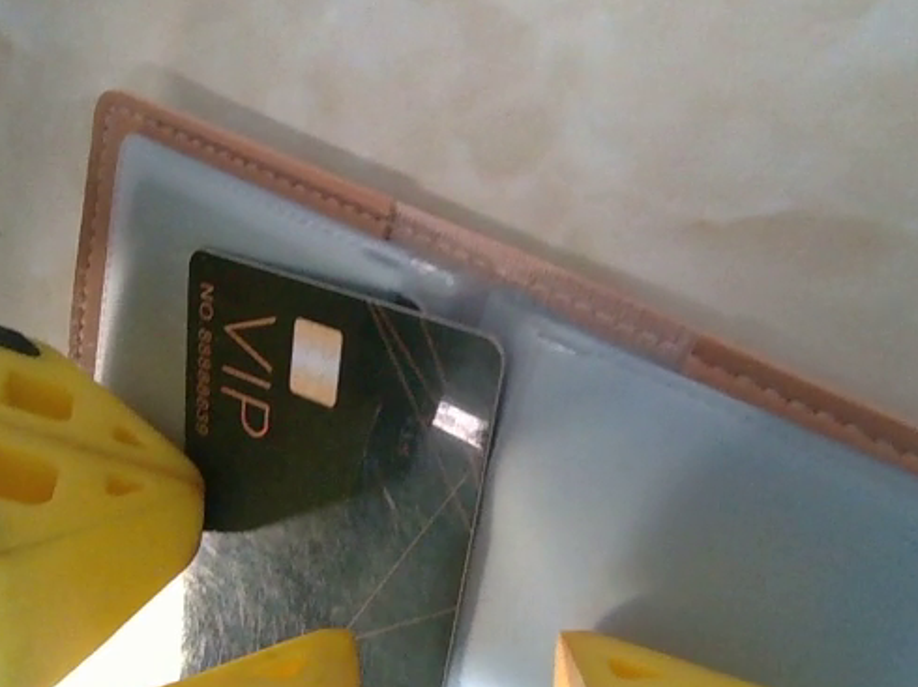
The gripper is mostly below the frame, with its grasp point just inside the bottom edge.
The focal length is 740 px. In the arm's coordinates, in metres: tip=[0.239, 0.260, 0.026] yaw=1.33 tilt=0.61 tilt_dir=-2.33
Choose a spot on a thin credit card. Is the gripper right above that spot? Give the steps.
Thin credit card: at (343, 405)
Going straight down, the gripper lands at: (507, 623)
Gap right in the picture: about -0.024 m
Gap up in the picture: about 0.030 m
Picture right, in the arm's axes = (cos(yaw), sin(yaw)) = (cos(1.33), sin(1.33)) = (0.238, 0.971)
Picture up, in the arm's axes = (-sin(yaw), cos(yaw)) = (-0.971, 0.238)
Move = gap right * picture right + gap up * picture up = -0.024 * (0.238, 0.971) + 0.030 * (-0.971, 0.238) = (-0.035, -0.016) m
Target = tip + move = (0.239, 0.260) + (-0.035, -0.016) = (0.204, 0.244) m
Length of the move = sqrt((-0.035)^2 + (-0.016)^2) = 0.038 m
Lined up (within 0.02 m)? 0.038 >= 0.02, so no
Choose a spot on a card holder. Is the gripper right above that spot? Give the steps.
Card holder: at (692, 502)
Going straight down, the gripper lands at: (507, 623)
Gap right in the picture: about 0.025 m
Gap up in the picture: about 0.021 m
Picture right, in the arm's axes = (cos(yaw), sin(yaw)) = (cos(1.33), sin(1.33)) = (0.238, 0.971)
Picture up, in the arm's axes = (-sin(yaw), cos(yaw)) = (-0.971, 0.238)
Move = gap right * picture right + gap up * picture up = 0.025 * (0.238, 0.971) + 0.021 * (-0.971, 0.238) = (-0.014, 0.029) m
Target = tip + move = (0.239, 0.260) + (-0.014, 0.029) = (0.225, 0.289) m
Length of the move = sqrt((-0.014)^2 + 0.029^2) = 0.032 m
Lined up (within 0.02 m)? 0.032 >= 0.02, so no
